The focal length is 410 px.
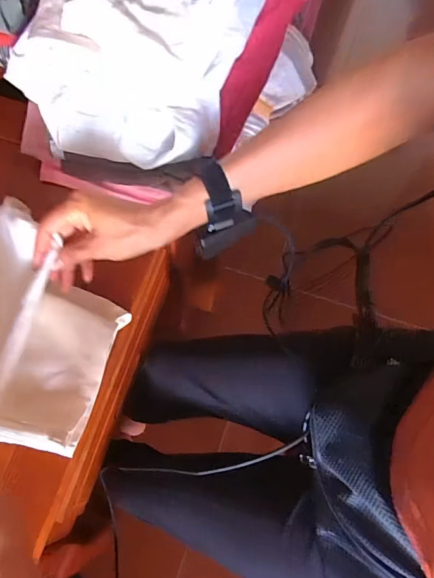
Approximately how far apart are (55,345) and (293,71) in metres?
0.659

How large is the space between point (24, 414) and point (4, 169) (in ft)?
1.164

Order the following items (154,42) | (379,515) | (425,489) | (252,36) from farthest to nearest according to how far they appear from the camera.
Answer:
(252,36)
(154,42)
(379,515)
(425,489)

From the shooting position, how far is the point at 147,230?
0.423 metres

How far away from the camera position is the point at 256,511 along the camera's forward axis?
0.492 meters

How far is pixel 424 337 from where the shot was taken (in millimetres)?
541

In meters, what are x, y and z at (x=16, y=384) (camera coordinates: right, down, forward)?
(-0.232, 0.114, 0.442)

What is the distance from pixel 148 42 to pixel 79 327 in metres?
0.290

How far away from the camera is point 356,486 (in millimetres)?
381

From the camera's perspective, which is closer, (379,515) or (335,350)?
(379,515)

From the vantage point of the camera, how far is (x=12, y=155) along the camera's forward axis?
2.009 ft

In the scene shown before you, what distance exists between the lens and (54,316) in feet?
1.552

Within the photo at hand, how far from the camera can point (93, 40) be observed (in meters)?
0.465

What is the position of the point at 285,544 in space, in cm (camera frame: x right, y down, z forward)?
(8.6, 32.3, 46.3)

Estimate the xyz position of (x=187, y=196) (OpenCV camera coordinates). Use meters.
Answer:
(-0.031, -0.078, 0.422)

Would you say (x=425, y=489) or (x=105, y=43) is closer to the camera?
(x=425, y=489)

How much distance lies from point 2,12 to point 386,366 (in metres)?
0.585

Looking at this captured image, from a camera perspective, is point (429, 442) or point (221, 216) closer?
point (429, 442)

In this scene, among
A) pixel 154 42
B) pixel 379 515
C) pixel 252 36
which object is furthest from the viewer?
pixel 252 36

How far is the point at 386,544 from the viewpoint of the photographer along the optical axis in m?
0.360

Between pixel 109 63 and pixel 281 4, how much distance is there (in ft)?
0.695

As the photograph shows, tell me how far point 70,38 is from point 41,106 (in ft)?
0.232

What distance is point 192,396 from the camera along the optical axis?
22.65 inches
